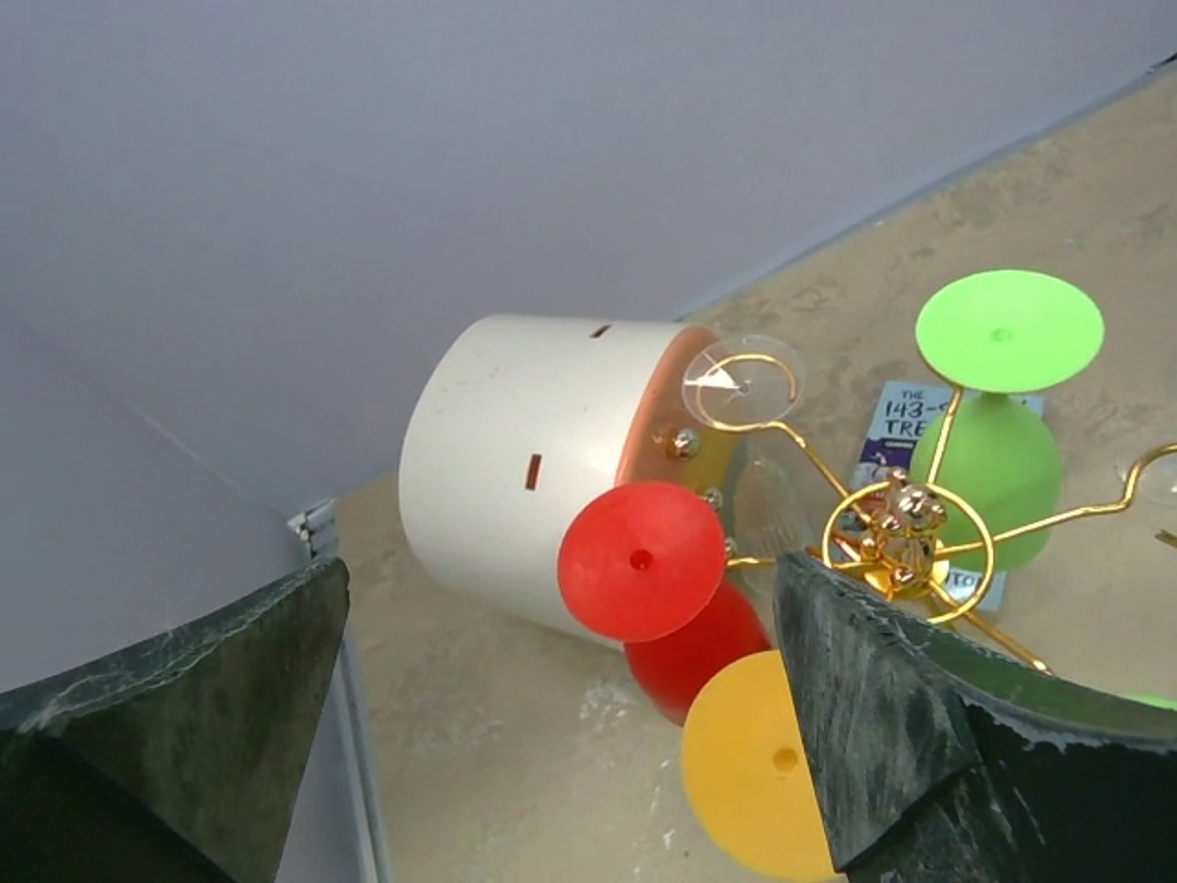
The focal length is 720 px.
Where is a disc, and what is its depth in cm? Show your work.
Position in the image: (644, 556)
Opposite edges: (558, 561), (725, 561)
Size in pixels = 725 - 558 = 167 px
True size: about 7.4 cm
Depth = focal length * true size / size in pixels = 720 * 7.4 / 167 = 31.9 cm
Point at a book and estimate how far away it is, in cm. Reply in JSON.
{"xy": [909, 405], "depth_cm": 64.0}
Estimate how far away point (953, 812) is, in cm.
7.6
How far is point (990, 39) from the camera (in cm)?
72.7
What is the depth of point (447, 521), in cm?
47.7
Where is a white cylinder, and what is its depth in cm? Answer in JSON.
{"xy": [521, 427], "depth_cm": 45.2}
